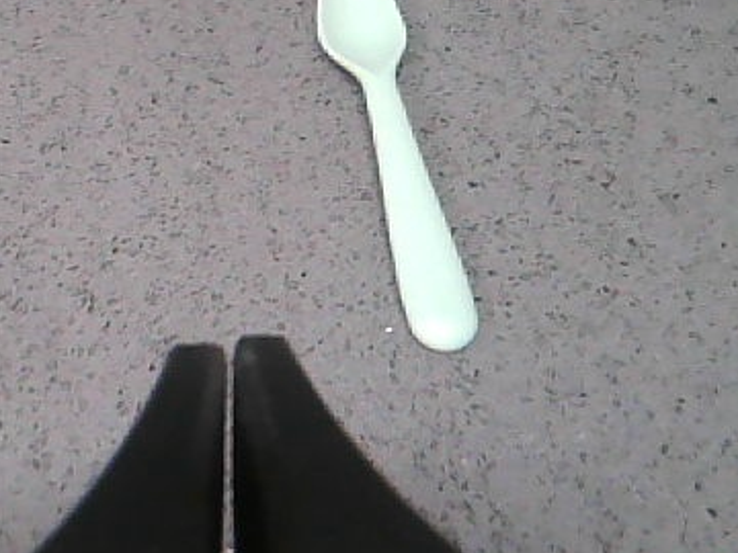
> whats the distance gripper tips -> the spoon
28.2cm
